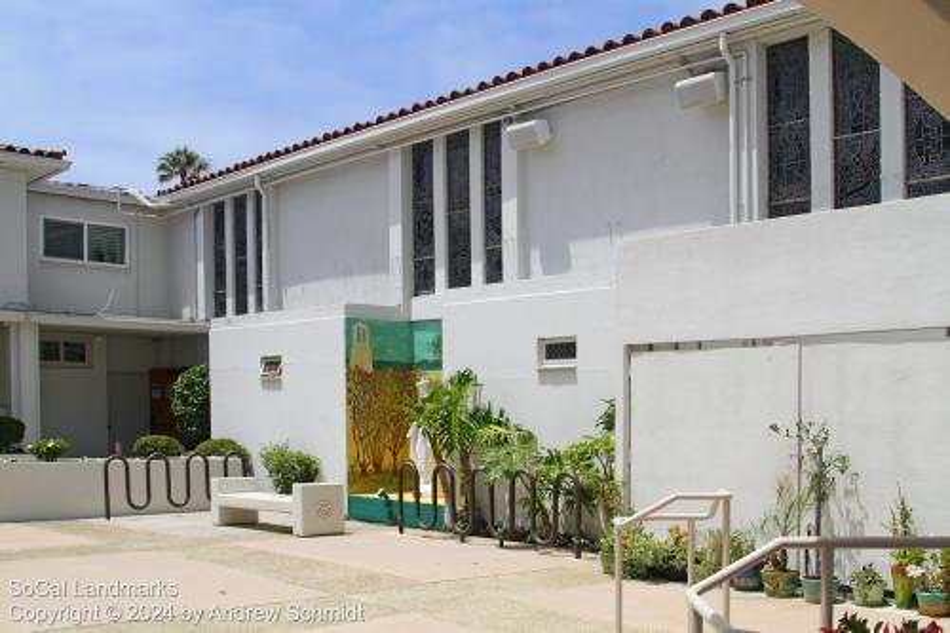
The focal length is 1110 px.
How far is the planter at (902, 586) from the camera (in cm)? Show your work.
Edges: (899, 563), (905, 608)
Real size ~ 35.6 cm
Size in the image = sqrt((905 - 899)**2 + (608 - 563)**2) = 45 px
Distance from the camera = focal length * real size / size in the image = 1110 * 35.6 / 45 = 878.1 cm
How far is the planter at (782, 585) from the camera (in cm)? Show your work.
Edges: (762, 583), (799, 583)
Real size ~ 31.4 cm
Size in the image = 799 - 762 = 37 px
Distance from the camera = focal length * real size / size in the image = 1110 * 31.4 / 37 = 942.0 cm
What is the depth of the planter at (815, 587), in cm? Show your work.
Edges: (801, 584), (840, 584)
Real size ~ 32.0 cm
Size in the image = 840 - 801 = 39 px
Distance from the camera = focal length * real size / size in the image = 1110 * 32.0 / 39 = 910.8 cm
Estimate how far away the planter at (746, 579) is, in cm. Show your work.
Edges: (730, 582), (762, 582)
Real size ~ 27.7 cm
Size in the image = 762 - 730 = 32 px
Distance from the camera = focal length * real size / size in the image = 1110 * 27.7 / 32 = 960.8 cm
